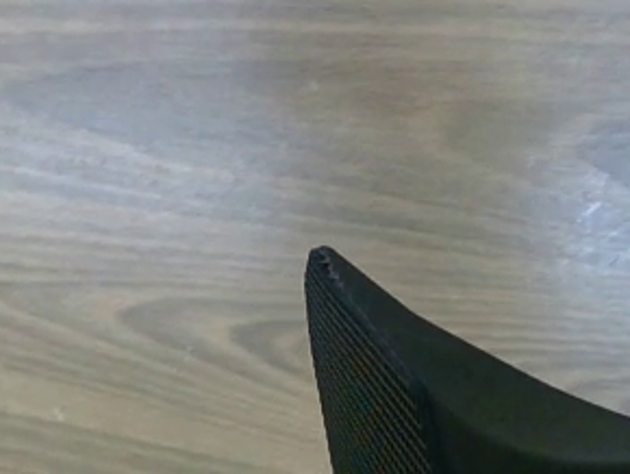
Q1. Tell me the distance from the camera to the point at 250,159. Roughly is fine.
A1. 24 centimetres

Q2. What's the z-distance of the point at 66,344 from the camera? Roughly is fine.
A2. 27 centimetres

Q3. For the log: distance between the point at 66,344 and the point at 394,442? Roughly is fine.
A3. 19 centimetres

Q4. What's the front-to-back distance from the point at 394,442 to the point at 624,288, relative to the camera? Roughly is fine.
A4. 14 centimetres

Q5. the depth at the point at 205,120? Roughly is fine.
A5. 23 centimetres

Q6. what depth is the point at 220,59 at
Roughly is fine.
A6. 23 centimetres

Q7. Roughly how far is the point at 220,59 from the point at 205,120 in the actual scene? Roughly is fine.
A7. 2 centimetres

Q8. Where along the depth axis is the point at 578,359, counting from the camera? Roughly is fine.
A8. 24 centimetres

